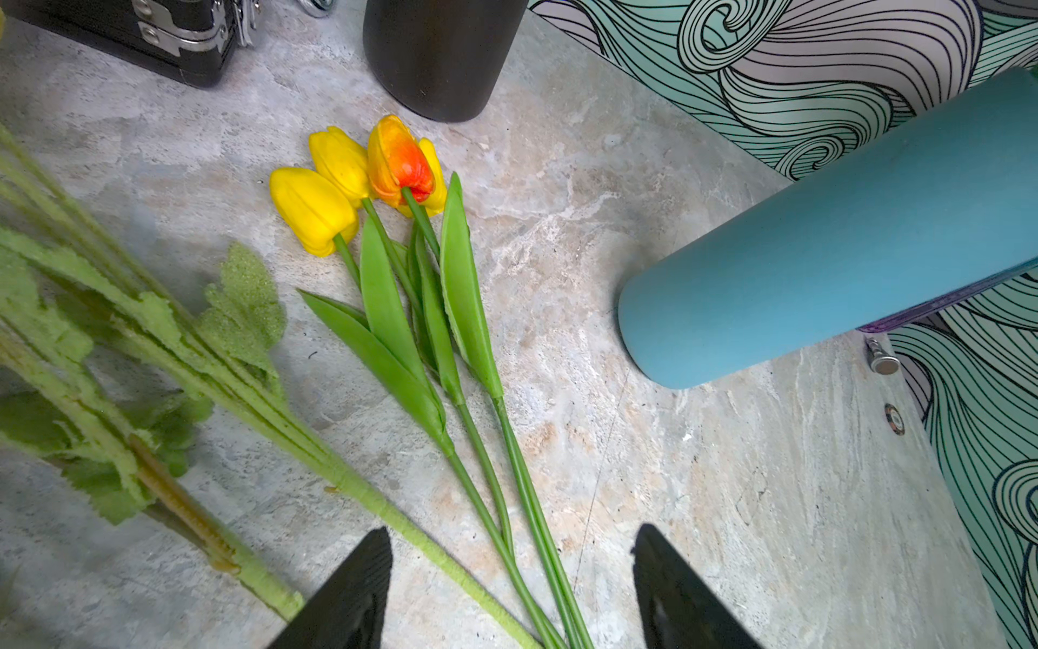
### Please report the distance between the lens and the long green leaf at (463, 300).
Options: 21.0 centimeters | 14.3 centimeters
21.0 centimeters

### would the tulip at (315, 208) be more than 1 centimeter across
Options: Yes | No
Yes

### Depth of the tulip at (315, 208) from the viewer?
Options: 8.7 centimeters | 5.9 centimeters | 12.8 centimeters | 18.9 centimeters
18.9 centimeters

